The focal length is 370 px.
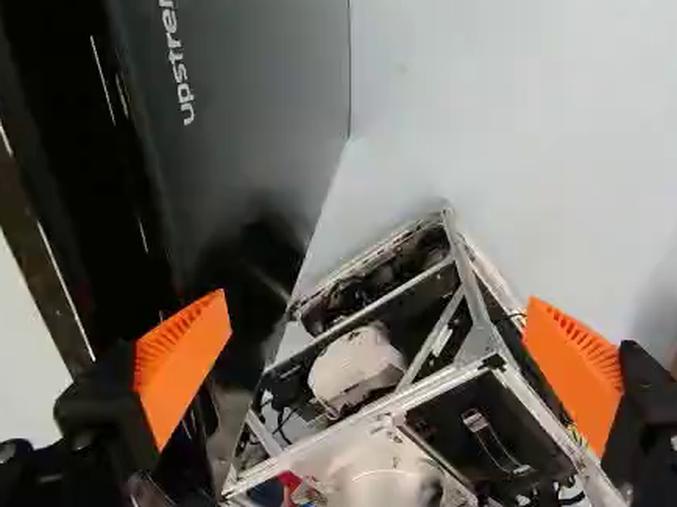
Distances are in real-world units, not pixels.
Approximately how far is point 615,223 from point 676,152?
221 millimetres

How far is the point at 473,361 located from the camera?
1.542 ft

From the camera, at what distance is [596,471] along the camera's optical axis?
53.1 centimetres

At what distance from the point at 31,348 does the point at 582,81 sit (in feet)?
5.870

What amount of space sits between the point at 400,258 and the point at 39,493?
86.1cm

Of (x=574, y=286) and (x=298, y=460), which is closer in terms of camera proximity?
(x=298, y=460)

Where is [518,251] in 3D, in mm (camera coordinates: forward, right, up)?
(996, 502, 4)

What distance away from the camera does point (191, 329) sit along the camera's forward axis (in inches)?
6.18

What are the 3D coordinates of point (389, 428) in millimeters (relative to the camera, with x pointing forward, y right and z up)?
(539, 73, -243)

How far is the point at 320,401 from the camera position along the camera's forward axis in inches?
28.26

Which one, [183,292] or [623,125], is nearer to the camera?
[183,292]

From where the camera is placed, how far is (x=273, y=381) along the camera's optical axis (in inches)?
33.30

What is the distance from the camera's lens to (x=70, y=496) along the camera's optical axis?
10.0cm

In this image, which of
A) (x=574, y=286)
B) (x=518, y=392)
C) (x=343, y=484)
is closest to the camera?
(x=518, y=392)

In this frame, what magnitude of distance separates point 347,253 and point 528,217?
49.9 cm

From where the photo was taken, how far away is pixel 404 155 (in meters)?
0.887

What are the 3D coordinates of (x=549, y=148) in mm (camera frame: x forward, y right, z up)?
(845, 516, 255)

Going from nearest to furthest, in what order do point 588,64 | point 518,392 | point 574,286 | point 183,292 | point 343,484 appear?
point 183,292 → point 518,392 → point 343,484 → point 588,64 → point 574,286

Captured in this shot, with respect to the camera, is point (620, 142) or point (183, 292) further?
point (620, 142)

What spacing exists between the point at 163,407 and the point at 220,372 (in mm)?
202

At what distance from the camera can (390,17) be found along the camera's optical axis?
74.2 cm

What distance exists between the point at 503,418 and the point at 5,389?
1.684 meters

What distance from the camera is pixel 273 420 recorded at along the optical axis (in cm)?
82.4
